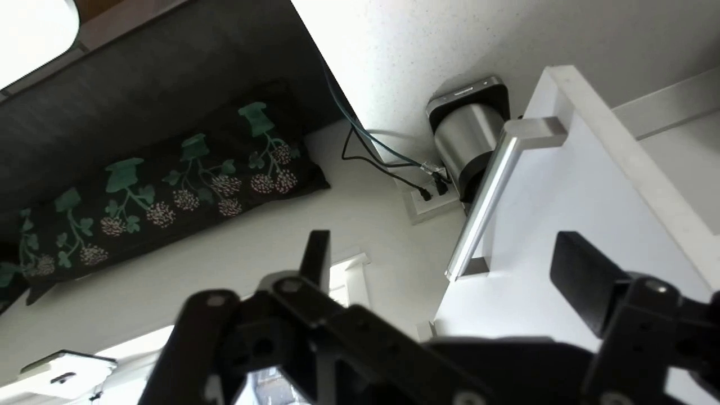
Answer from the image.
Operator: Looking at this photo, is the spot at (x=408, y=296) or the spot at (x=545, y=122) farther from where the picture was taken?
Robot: the spot at (x=408, y=296)
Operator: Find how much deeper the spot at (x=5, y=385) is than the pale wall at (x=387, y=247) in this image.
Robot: 23.5 cm
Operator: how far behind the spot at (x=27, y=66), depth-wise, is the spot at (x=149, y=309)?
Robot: 42.7 cm
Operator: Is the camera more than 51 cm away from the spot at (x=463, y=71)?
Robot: yes
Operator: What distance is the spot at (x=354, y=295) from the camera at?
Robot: 102.7 cm
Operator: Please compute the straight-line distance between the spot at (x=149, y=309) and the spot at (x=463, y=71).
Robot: 115.5 cm
